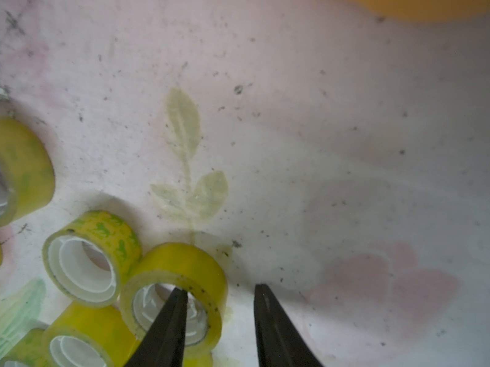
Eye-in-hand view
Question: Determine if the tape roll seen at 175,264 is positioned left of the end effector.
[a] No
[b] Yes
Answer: [b]

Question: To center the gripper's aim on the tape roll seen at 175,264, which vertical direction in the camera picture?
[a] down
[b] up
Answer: [b]

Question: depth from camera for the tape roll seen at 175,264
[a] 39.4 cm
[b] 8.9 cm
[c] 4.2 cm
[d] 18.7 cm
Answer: [b]

